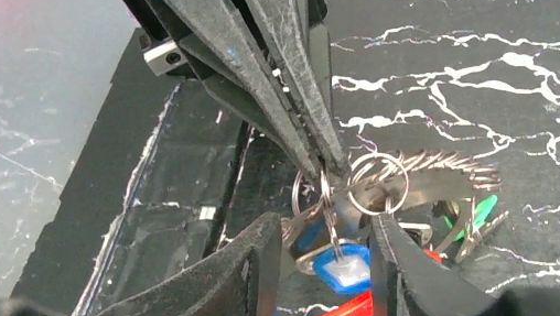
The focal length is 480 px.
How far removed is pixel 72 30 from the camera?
46.3 cm

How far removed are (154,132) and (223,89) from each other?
192mm

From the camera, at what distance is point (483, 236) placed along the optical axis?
261 mm

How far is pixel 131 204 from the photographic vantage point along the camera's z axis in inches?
13.45

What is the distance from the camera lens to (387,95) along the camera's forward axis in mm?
334

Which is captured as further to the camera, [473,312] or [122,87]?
[122,87]

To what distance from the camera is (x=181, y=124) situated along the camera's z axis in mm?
370

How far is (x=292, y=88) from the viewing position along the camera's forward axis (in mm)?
146

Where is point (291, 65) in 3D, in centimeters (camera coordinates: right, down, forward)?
(0.4, -2.8, 14.4)

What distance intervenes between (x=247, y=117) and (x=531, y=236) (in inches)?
7.18

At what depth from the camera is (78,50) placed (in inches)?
17.54

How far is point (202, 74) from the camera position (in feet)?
0.640

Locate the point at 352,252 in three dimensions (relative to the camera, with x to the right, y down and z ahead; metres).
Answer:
(0.026, 0.033, 0.167)

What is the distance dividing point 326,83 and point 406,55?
0.194 metres

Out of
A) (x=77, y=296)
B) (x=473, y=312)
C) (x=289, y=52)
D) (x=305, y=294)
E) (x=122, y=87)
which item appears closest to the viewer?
(x=473, y=312)

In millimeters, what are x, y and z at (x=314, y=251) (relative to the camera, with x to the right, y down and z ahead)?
(13, 33, 170)

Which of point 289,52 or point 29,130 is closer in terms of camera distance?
point 289,52

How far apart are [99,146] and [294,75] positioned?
0.268 meters

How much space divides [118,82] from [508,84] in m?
0.303

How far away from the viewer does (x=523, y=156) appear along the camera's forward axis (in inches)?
11.12

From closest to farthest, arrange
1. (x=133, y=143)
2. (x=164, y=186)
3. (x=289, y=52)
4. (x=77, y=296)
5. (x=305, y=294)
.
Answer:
1. (x=289, y=52)
2. (x=305, y=294)
3. (x=77, y=296)
4. (x=164, y=186)
5. (x=133, y=143)

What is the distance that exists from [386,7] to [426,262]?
12.88 inches

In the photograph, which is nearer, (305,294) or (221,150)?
(305,294)
